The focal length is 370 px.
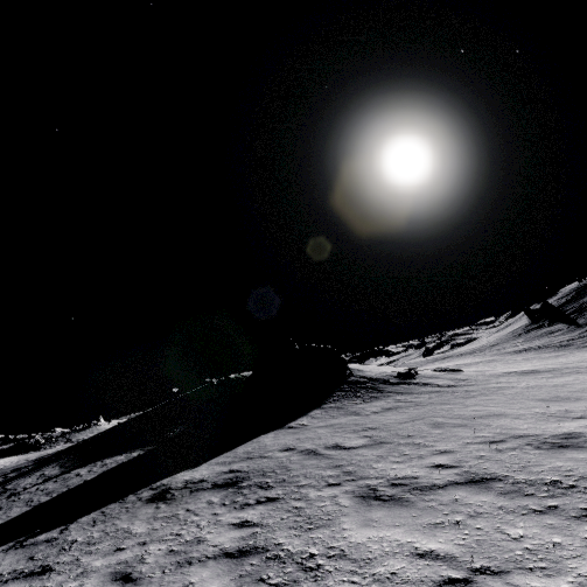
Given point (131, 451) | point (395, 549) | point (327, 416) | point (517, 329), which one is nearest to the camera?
point (395, 549)

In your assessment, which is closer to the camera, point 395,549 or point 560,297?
point 395,549

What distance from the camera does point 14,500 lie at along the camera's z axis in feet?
46.8

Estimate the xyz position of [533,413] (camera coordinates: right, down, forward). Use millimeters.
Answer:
(7077, 3525, 11160)

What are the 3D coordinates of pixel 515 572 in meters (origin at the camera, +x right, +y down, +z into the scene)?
(2.33, 2.92, 4.09)

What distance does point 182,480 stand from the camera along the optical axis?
11106 millimetres

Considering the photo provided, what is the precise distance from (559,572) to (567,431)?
606 centimetres

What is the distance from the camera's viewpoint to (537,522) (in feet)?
16.5

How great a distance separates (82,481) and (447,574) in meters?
14.7

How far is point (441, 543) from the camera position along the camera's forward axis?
494cm

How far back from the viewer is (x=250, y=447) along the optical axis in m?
13.4

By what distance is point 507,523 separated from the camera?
5151 millimetres

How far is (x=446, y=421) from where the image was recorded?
11929mm

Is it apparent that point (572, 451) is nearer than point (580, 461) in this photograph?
No

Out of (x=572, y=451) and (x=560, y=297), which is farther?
(x=560, y=297)

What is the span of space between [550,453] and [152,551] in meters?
7.63

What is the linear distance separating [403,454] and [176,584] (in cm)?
588

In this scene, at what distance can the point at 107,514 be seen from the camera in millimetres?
9600

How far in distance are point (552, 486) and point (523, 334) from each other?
193ft

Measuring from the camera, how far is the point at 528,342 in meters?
48.6

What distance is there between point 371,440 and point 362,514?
17.0 ft

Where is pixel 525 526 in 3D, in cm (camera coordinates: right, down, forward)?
(300, 300, 498)

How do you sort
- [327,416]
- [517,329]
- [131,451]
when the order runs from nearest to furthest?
[327,416] < [131,451] < [517,329]
